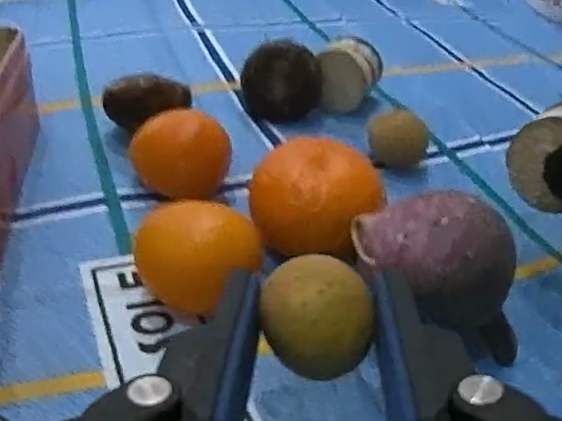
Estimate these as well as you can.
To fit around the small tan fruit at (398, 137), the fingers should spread 29 mm.
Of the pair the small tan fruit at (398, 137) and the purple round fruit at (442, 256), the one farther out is the small tan fruit.
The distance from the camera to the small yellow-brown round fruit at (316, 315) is 108 mm.
